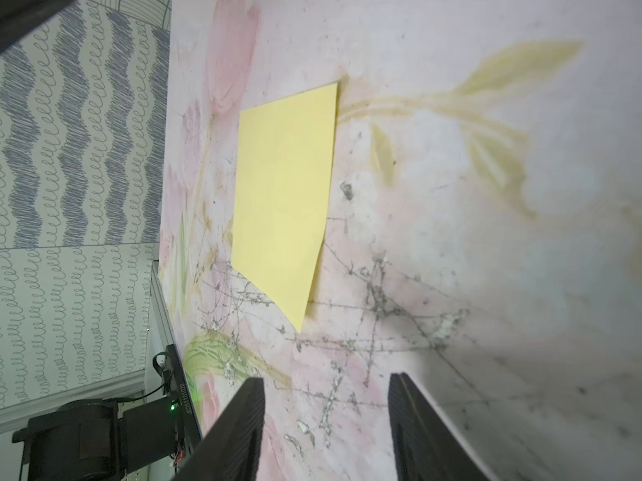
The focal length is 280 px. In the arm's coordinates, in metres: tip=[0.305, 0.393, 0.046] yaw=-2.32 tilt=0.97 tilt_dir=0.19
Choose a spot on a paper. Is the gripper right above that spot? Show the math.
Paper: at (282, 203)
Where the gripper would land: (383, 364)
Offset right in the picture: about -0.076 m
Offset up in the picture: about 0.070 m
Picture right, in the arm's axes = (cos(yaw), sin(yaw)) = (cos(-2.32), sin(-2.32)) = (-0.681, -0.732)
Picture up, in the arm's axes = (-sin(yaw), cos(yaw)) = (0.732, -0.681)
Move = offset right * picture right + offset up * picture up = -0.076 * (-0.681, -0.732) + 0.070 * (0.732, -0.681) = (0.103, 0.008) m
New position = tip + move = (0.305, 0.393) + (0.103, 0.008) = (0.408, 0.401) m
Distance to move = sqrt(0.103^2 + 0.008^2) = 0.103 m
Lined up (within 0.02 m)? 0.103 >= 0.02, so no
